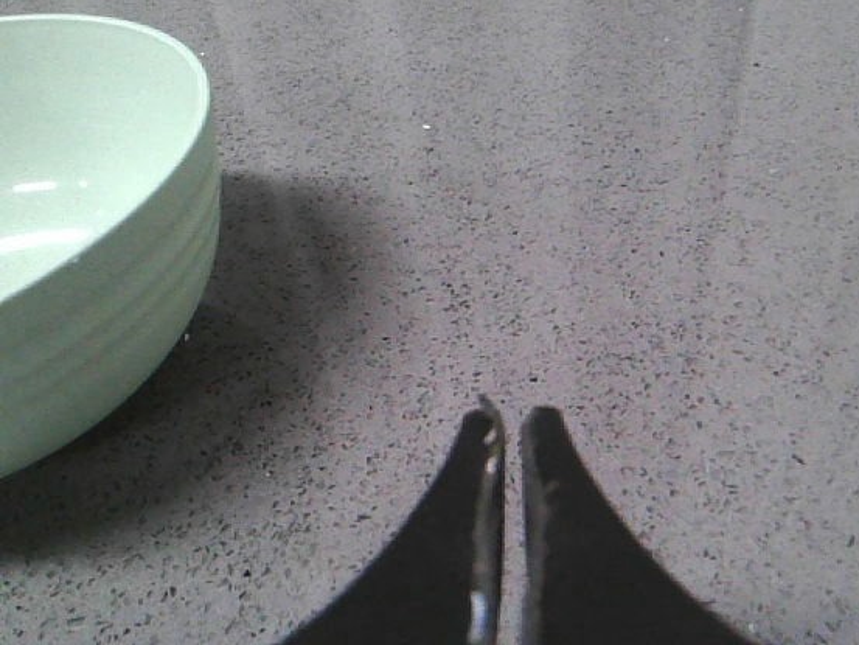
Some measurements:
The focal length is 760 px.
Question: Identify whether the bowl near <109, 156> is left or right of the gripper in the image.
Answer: left

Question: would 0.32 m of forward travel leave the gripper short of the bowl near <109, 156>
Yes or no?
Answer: no

